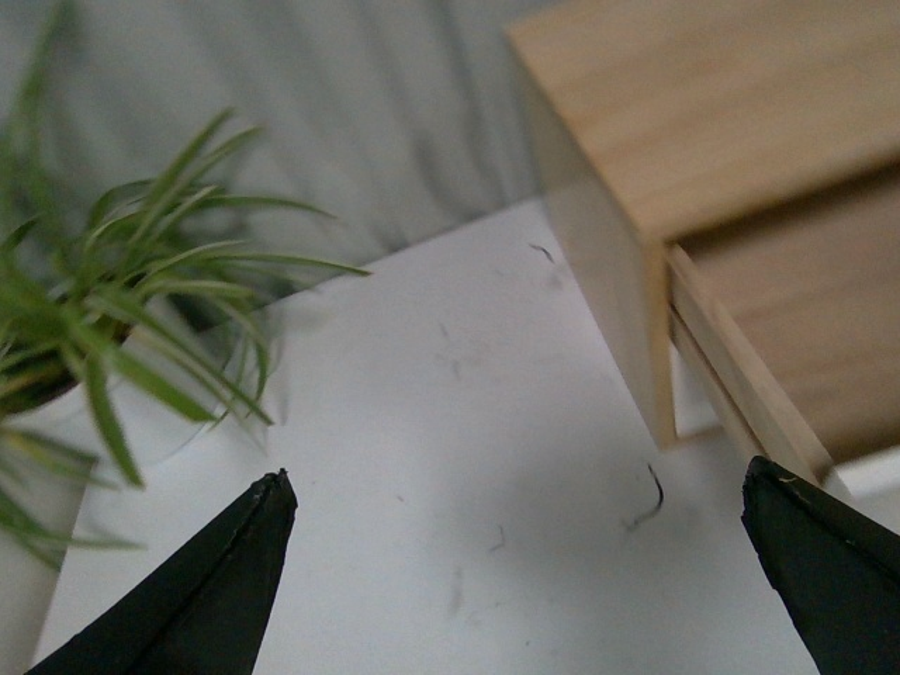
Q: fingertips to the drawer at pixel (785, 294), forward component along the gripper's pointing direction only? Use a full sentence.
A: Depth-wise, along the approach, the drawer lies in front of the fingers by 183 mm.
Q: For alignment with the drawer, would you move the gripper left or right? Use a full sentence.
A: With the gripper as reference, the drawer sits to the right.
